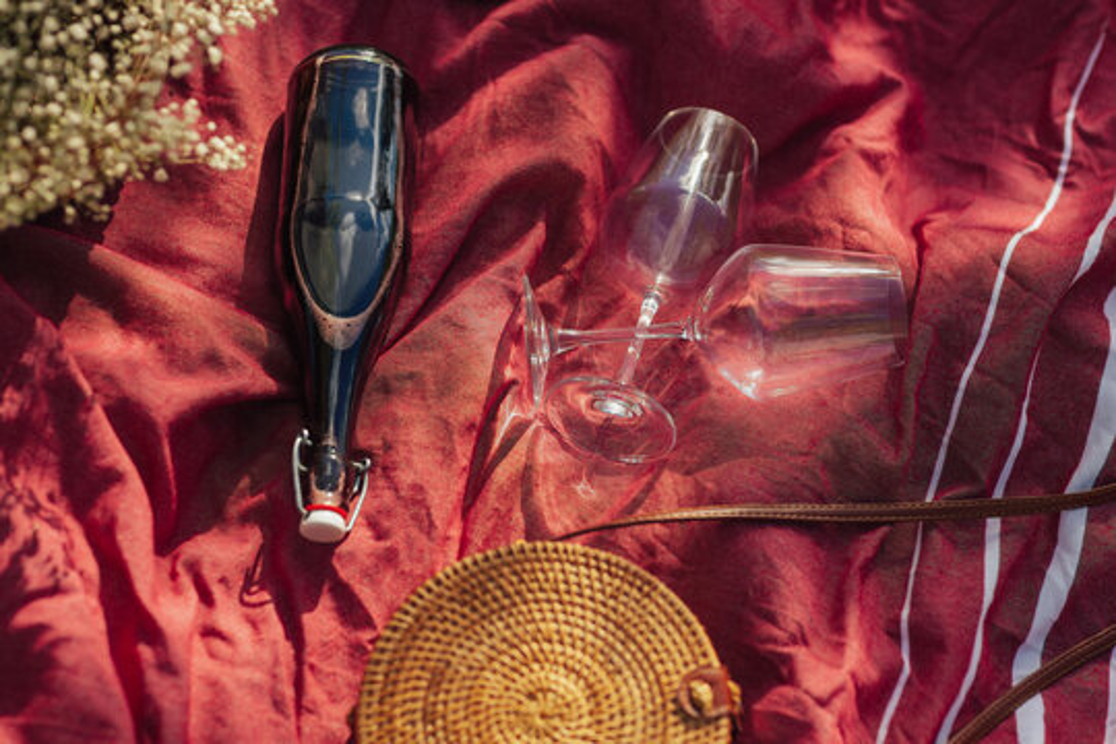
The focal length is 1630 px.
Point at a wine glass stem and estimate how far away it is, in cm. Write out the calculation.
Position in the image: (616, 335)
Edges: (552, 342), (689, 329)
Apparent size = √((689 − 552)² + (342 − 329)²) = 138 px
Physical size ≈ 8.4 cm
Distance = focal length × physical size ÷ apparent size = 1630 × 8.4 ÷ 138 = 99.2 cm
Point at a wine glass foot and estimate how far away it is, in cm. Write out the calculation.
Position in the image: (608, 420)
Edges: (544, 401), (674, 441)
Apparent size = √((674 − 544)² + (441 − 401)²) = 136 px
Physical size ≈ 8.2 cm
Distance = focal length × physical size ÷ apparent size = 1630 × 8.2 ÷ 136 = 98.3 cm
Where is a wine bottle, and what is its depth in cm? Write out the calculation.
Position in the image: (339, 257)
Edges: (327, 542), (352, 46)
Apparent size = √((352 − 327)² + (542 − 46)²) = 497 px
Physical size ≈ 28.8 cm
Distance = focal length × physical size ÷ apparent size = 1630 × 28.8 ÷ 497 = 94.5 cm
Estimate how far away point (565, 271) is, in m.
1.04
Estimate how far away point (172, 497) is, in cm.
92.0
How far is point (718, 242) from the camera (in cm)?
97.9
